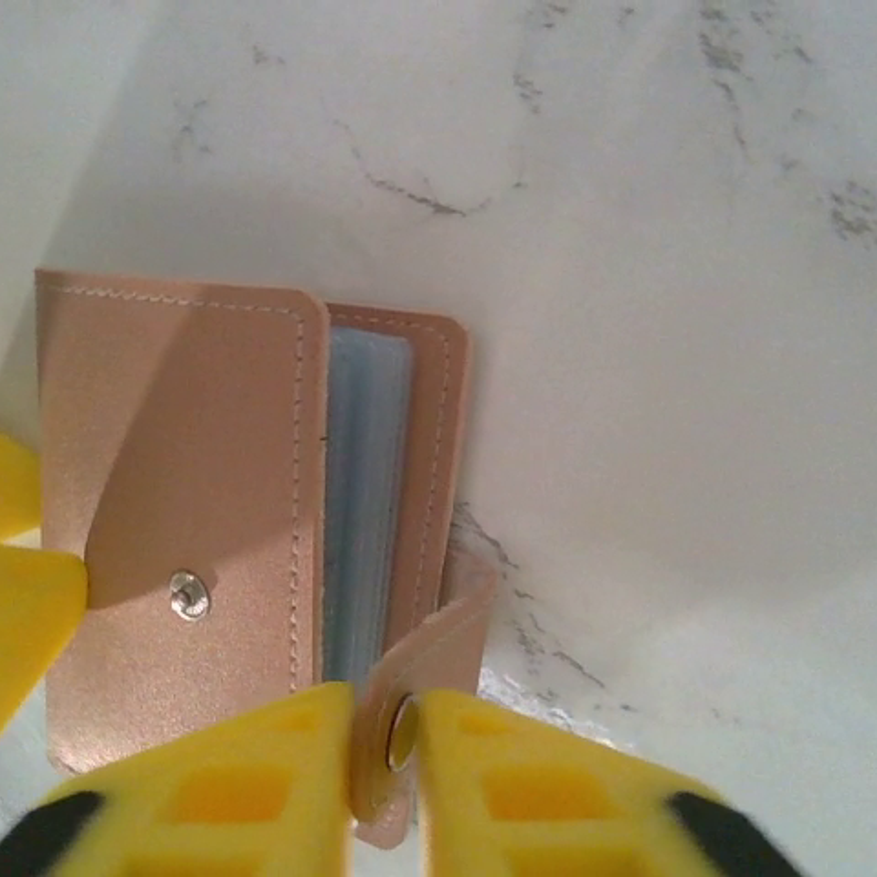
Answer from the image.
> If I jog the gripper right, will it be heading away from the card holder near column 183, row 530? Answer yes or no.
Yes
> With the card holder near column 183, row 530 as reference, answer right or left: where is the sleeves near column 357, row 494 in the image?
right
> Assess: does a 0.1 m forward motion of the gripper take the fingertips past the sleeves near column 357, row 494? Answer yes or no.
Yes
